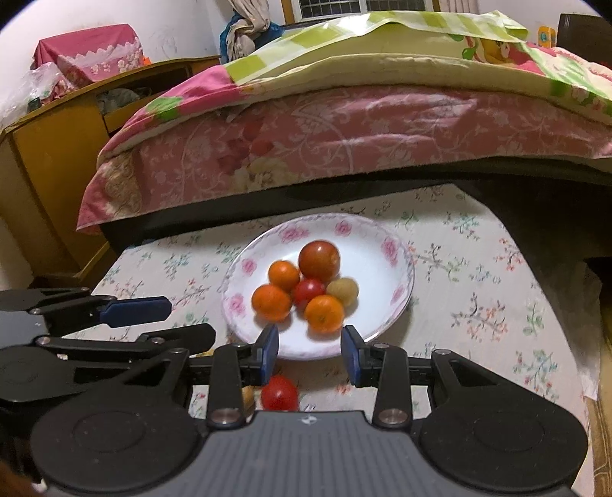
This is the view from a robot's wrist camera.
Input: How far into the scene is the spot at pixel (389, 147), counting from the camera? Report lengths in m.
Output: ~0.306 metres
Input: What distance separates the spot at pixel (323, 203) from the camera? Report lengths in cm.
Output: ~36.7 centimetres
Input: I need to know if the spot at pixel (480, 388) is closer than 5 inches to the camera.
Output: yes
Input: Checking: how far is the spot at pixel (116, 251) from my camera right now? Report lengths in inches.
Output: ~18.5 inches
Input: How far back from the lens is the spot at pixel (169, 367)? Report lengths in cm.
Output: ~7.8 centimetres
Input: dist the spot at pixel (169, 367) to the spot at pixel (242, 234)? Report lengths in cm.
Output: ~32.2 centimetres
